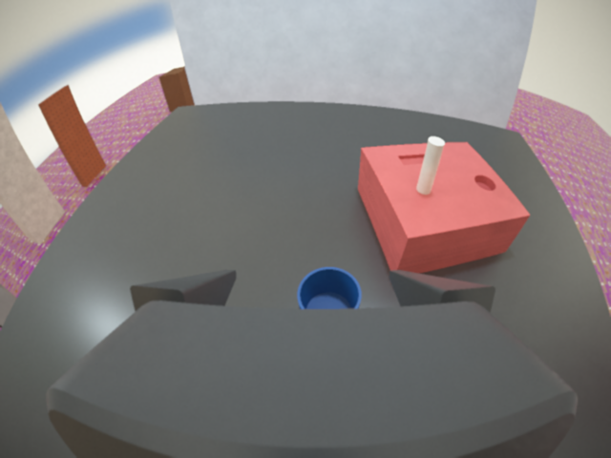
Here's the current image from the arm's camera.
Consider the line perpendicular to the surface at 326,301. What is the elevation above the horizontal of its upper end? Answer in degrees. 90°
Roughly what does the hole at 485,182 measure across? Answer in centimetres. 3 centimetres
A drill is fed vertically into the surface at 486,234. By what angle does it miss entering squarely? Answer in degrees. 90°
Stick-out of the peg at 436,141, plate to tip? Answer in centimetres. 7 centimetres
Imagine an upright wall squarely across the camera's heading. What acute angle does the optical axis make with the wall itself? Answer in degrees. 42°
